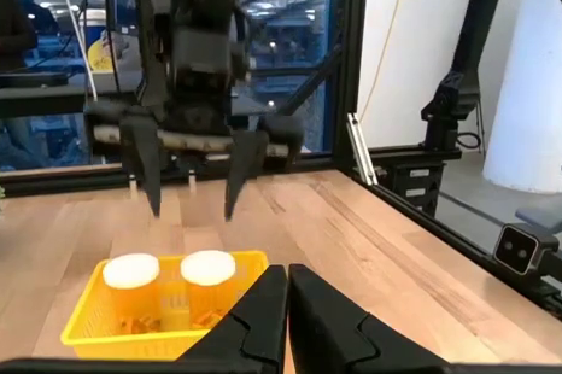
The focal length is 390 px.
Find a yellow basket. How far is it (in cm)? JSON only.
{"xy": [139, 348], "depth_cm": 26.0}
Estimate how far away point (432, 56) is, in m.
2.651
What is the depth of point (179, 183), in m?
0.734
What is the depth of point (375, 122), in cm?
278.8
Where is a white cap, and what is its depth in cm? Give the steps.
Position in the image: (130, 272)
Edge pixels: (103, 271), (158, 271)
Size in pixels = 158 - 103 = 55 px
Real size ≈ 4.6 cm
Depth = focal length × real size / size in pixels = 390 × 4.6 / 55 = 32.6 cm
